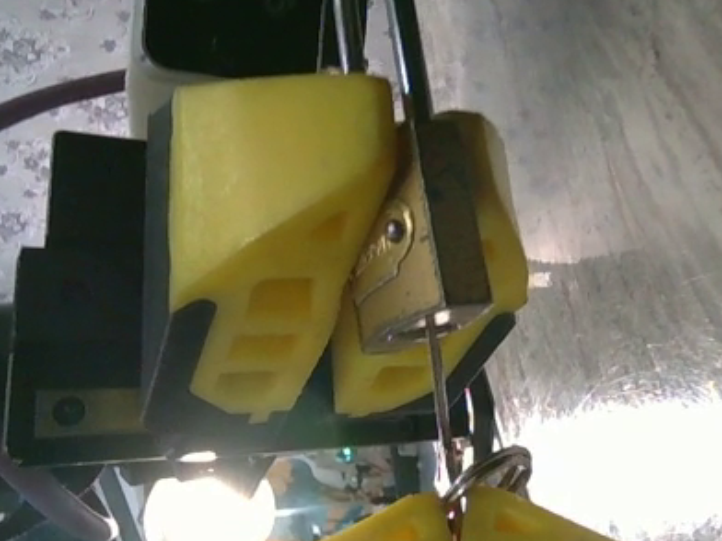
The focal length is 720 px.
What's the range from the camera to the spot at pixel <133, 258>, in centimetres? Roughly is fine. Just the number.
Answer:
16
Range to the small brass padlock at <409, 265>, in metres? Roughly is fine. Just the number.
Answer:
0.10
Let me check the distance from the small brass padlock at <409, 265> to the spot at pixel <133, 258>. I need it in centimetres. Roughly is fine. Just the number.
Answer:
8
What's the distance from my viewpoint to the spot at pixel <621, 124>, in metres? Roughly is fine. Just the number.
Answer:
0.16
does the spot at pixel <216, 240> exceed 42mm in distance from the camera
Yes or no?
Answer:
Yes
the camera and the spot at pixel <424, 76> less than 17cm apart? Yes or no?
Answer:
Yes
